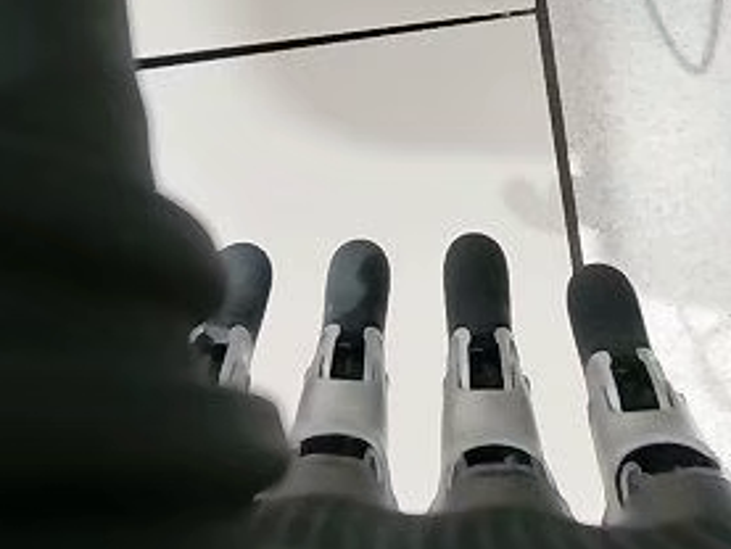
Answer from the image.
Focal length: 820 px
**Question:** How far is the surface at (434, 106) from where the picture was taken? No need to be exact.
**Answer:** 40 cm

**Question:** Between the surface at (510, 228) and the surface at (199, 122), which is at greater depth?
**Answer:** the surface at (510, 228)

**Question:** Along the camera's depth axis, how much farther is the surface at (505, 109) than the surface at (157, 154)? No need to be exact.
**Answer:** 22 cm

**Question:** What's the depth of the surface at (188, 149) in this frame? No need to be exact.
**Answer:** 26 cm

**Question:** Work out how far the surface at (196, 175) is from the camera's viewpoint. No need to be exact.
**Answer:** 27 cm

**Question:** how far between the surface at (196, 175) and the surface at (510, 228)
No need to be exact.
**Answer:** 25 cm

